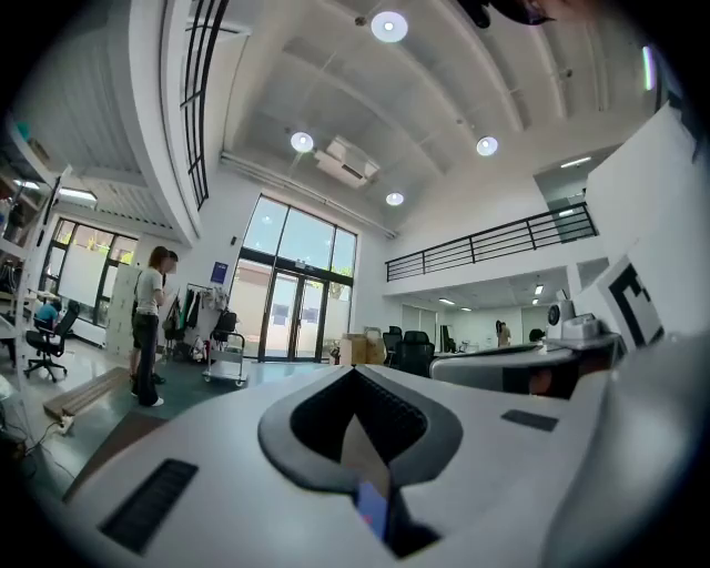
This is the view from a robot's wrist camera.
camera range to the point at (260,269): 13.4 feet.
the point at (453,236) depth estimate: 15.0 feet.
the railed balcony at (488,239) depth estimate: 12.0 feet.
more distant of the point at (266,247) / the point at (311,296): The point at (311,296).
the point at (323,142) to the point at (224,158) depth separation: 3.0 feet.
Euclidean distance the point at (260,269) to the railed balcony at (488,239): 20.0 feet.
